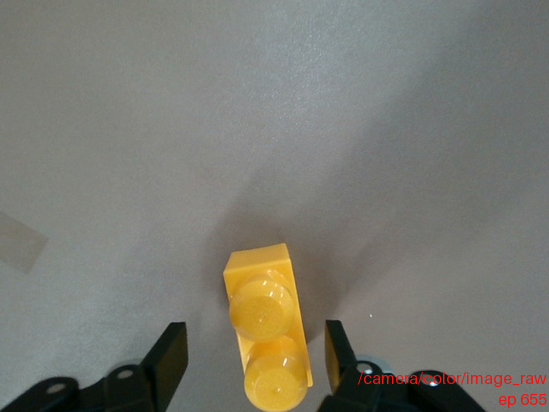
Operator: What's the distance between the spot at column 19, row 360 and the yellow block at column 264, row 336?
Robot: About 5.9 inches.
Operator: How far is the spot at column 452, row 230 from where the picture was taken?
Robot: About 7.5 inches.
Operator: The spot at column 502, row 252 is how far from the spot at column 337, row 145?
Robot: About 4.5 inches.
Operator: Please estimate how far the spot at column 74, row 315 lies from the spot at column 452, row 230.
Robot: About 8.6 inches.
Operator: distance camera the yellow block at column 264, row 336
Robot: About 5.4 inches.
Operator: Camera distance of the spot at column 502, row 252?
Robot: About 7.5 inches.
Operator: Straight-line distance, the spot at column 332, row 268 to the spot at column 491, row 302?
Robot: About 3.9 inches.
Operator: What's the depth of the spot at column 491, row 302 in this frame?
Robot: About 7.6 inches.
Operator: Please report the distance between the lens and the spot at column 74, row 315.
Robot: About 7.2 inches.
